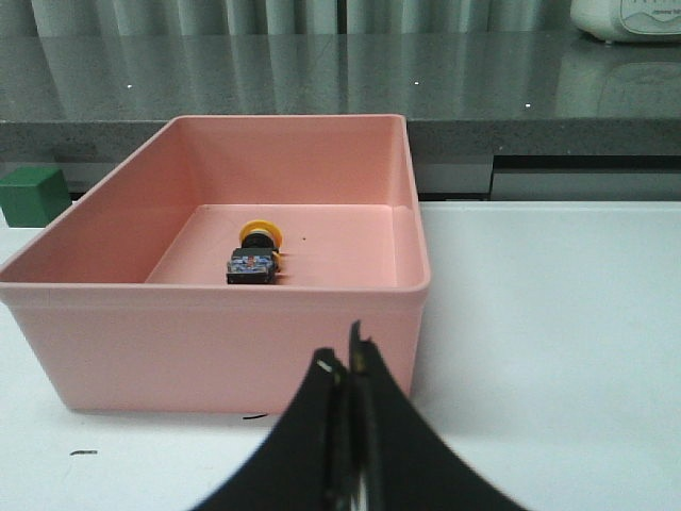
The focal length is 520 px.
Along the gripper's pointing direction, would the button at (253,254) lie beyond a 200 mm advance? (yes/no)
Yes

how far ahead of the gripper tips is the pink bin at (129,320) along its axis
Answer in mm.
Approximately 155 mm

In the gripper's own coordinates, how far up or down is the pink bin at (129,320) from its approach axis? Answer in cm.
7.0 cm down

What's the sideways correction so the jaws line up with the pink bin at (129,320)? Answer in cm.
11.7 cm to the left

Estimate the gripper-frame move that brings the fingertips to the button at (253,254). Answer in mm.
74 mm to the left, 90 mm down, 304 mm forward

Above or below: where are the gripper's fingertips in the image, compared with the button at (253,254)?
Below

